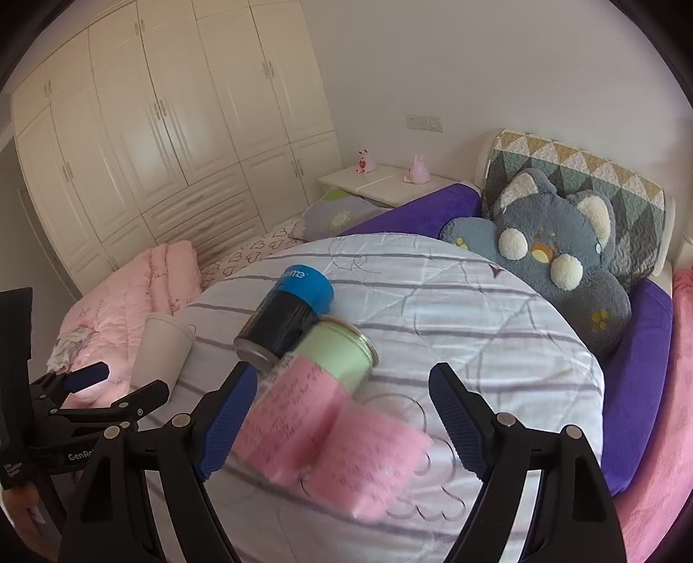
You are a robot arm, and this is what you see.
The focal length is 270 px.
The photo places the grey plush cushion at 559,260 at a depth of 0.50 metres.
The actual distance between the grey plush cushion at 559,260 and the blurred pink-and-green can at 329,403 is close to 0.66 metres.
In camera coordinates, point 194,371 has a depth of 0.28 metres.
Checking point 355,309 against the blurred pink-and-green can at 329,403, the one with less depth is the blurred pink-and-green can at 329,403.
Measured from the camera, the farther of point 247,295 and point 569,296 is point 569,296.
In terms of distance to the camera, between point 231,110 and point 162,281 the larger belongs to point 231,110.
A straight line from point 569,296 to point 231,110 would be 2.03 metres long.
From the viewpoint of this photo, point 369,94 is 1.30 metres away.
